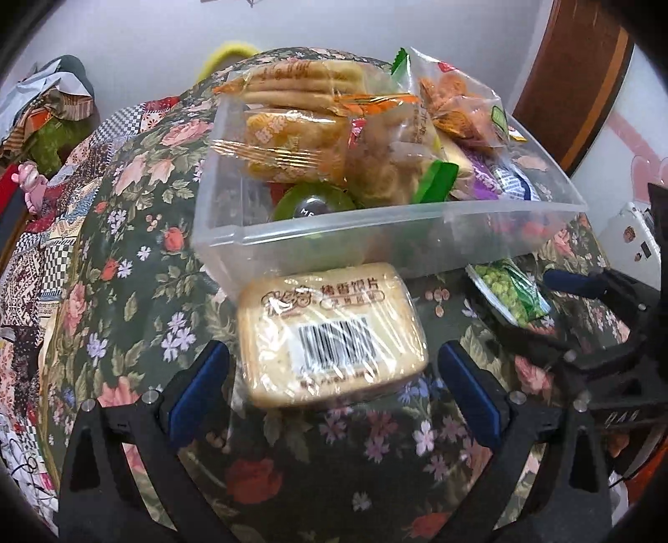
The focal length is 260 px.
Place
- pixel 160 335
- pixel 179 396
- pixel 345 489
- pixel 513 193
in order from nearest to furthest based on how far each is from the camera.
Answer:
pixel 179 396, pixel 345 489, pixel 160 335, pixel 513 193

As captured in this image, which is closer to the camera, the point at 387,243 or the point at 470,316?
the point at 387,243

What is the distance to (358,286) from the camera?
110 millimetres

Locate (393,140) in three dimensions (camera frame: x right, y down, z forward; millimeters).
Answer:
(26, -57, 101)

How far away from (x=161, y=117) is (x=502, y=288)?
987 mm

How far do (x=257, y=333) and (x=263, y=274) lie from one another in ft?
0.08

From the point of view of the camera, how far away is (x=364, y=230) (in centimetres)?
8.6

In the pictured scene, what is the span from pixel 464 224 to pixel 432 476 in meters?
0.12

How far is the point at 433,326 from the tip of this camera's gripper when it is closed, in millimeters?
60

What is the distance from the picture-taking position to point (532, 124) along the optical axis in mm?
1311

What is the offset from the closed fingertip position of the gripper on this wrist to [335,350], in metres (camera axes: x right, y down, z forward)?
(0.001, -0.004, -0.035)

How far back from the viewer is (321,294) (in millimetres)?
107

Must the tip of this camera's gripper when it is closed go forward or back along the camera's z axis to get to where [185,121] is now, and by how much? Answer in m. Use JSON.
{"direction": "forward", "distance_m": 0.103}

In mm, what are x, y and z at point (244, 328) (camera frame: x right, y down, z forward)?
(-37, 23, 97)

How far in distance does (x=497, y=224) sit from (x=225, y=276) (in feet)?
0.42

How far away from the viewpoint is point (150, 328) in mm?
119

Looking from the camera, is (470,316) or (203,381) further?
(470,316)

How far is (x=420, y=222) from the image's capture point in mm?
89

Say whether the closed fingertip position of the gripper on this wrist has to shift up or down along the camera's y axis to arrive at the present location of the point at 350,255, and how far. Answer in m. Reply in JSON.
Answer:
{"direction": "up", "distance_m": 0.041}

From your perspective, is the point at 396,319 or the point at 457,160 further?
the point at 457,160

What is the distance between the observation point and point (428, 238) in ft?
0.34

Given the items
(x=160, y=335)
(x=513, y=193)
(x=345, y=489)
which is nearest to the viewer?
(x=345, y=489)

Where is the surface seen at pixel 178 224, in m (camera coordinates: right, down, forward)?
(-0.113, -0.033, 0.159)

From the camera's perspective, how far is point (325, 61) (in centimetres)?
8.4

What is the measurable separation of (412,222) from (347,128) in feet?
0.15

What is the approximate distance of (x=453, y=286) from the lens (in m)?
0.16

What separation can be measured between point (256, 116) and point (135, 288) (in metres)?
0.13
